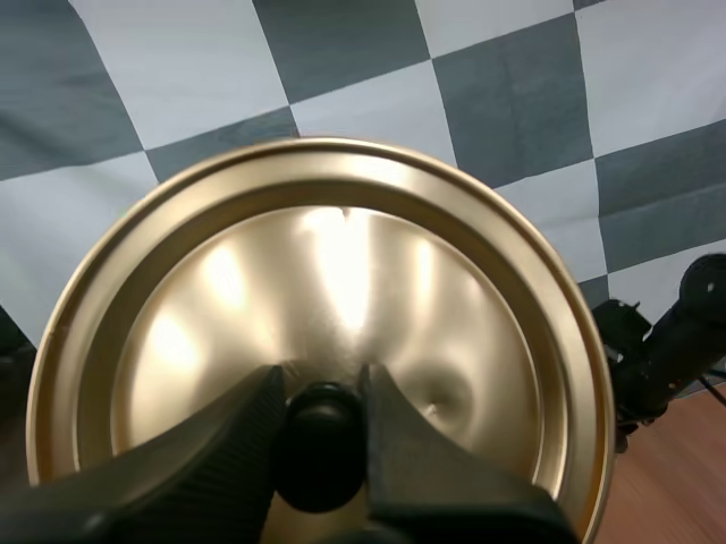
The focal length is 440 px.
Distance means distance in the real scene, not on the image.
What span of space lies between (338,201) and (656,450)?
646 millimetres

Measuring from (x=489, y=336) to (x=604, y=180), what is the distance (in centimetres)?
46.2

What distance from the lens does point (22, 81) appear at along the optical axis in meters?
0.436

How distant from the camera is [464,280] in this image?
14.7 centimetres

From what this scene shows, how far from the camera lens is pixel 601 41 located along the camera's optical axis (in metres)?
0.464

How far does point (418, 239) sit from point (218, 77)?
0.406 metres

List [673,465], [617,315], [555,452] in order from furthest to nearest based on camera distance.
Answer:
[673,465], [617,315], [555,452]

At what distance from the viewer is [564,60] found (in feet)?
1.541

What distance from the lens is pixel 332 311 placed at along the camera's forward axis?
14.6 centimetres

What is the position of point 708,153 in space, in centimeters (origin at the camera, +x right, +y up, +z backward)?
(39.2, 13.7, -50.7)

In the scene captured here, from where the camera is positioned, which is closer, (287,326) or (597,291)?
(287,326)

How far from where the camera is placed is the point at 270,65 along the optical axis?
18.16 inches

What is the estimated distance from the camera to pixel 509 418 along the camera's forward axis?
14.4 centimetres

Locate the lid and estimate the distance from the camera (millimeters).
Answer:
(342, 261), 147 millimeters

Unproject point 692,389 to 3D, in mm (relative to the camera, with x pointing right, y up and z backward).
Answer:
(474, -175, -644)

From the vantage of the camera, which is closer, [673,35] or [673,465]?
[673,35]

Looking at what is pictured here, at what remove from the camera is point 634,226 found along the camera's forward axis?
54.5cm

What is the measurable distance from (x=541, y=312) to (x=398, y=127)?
0.391m
